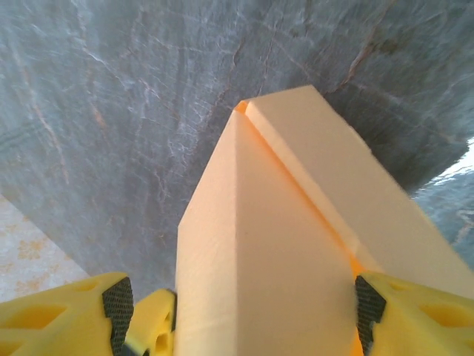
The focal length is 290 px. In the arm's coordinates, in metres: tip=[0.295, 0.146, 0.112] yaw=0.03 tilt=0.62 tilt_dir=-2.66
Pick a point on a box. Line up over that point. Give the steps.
Box: pixel (281, 222)
Going straight down, the gripper lands at: (337, 142)
Gap right in the image ≈ 0.003 m
Gap up in the image ≈ 0.011 m (measured parallel to the ground, though from here the point appears below the landing spot)
Image right, in the arm's axes = (cos(yaw), sin(yaw)) = (cos(0.03), sin(0.03)) = (1.000, 0.030)
Image up, in the arm's axes = (-sin(yaw), cos(yaw)) = (-0.030, 1.000)
Move = gap right · image right + gap up · image up = 0.003 · (1.000, 0.030) + 0.011 · (-0.030, 1.000) = (0.003, 0.011) m
New position = tip + move = (0.295, 0.146) + (0.003, 0.011) = (0.298, 0.157) m
Length of the move = √(0.003² + 0.011²) = 0.011 m
Already lined up (within 0.02 m)? 0.011 < 0.02, so yes
